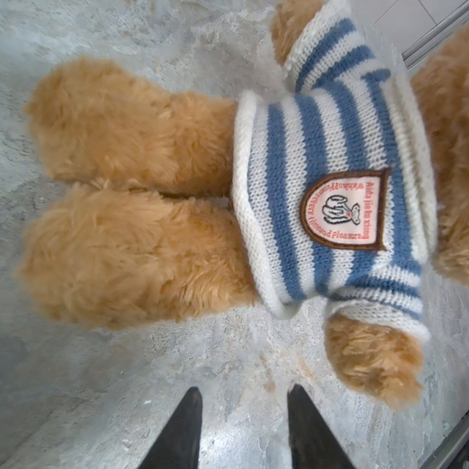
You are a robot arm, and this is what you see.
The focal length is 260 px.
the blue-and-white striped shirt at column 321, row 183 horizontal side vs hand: right
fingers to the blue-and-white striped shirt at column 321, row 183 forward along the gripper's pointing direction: 4.6 cm
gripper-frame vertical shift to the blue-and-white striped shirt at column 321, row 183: up by 6.2 cm
